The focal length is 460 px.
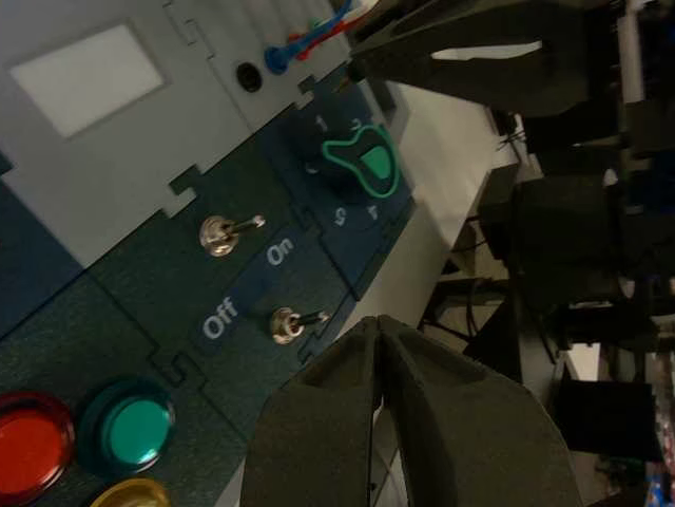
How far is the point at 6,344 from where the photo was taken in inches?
5.33

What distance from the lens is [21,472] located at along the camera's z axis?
0.127 m

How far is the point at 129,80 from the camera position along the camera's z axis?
0.174 metres

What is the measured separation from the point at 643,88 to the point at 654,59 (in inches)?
0.44

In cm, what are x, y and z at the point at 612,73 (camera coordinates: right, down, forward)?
(8.5, -5.5, 13.8)

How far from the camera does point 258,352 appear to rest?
8.11 inches

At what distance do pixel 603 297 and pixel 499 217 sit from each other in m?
0.116

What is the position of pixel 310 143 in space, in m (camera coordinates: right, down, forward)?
(-0.014, -0.059, 0.248)

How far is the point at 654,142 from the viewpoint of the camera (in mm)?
101

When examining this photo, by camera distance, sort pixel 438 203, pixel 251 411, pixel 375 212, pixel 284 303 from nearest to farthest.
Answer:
pixel 251 411 < pixel 284 303 < pixel 375 212 < pixel 438 203

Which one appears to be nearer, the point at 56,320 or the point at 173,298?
the point at 56,320

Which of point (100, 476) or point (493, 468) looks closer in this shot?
point (493, 468)

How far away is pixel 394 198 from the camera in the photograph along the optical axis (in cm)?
30.3

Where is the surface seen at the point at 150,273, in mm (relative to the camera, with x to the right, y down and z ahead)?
(-70, 7, 172)

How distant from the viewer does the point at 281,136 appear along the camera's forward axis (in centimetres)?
23.1

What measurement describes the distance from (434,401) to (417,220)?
407mm

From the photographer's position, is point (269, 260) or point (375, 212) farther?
point (375, 212)

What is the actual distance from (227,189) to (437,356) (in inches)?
5.23

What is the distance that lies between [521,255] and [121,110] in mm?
352

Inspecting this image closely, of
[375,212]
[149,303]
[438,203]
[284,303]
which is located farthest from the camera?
[438,203]

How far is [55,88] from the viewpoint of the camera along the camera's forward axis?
0.505ft

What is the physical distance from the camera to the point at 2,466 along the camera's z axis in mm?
124

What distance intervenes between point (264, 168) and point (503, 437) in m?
0.176
